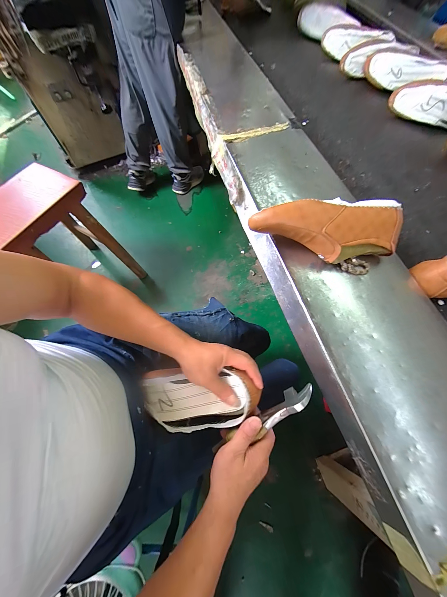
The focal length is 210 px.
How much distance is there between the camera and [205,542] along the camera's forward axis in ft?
0.792

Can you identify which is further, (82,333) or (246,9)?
(246,9)

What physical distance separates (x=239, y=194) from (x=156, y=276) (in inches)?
32.91

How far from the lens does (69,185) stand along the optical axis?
0.746 m

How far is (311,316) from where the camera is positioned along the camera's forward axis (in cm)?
35.0

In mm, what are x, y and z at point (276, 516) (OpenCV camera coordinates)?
(195, 804, 765)

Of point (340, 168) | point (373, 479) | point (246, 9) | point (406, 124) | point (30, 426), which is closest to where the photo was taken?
point (30, 426)

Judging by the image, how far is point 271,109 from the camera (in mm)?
617

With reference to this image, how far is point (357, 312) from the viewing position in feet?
1.178

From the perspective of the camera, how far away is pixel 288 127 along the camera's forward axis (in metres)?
0.574

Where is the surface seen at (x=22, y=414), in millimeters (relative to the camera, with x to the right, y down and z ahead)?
(-200, 115, 205)

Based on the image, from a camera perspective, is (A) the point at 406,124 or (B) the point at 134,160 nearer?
(A) the point at 406,124

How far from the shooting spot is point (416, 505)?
10.03 inches

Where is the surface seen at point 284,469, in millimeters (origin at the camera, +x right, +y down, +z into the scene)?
(245, 685, 830)

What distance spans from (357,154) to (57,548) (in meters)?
0.948

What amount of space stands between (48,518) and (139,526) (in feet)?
0.727

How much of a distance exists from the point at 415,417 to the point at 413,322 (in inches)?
5.75

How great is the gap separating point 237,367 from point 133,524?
316 millimetres

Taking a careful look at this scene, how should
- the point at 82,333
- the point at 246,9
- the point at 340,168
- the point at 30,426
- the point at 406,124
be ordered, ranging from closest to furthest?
the point at 30,426, the point at 82,333, the point at 340,168, the point at 406,124, the point at 246,9

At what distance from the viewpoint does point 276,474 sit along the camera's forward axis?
2.702ft

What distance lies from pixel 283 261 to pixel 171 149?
1.180m

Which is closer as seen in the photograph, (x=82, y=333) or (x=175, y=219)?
(x=82, y=333)

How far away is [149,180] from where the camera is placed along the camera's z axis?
1.376 m
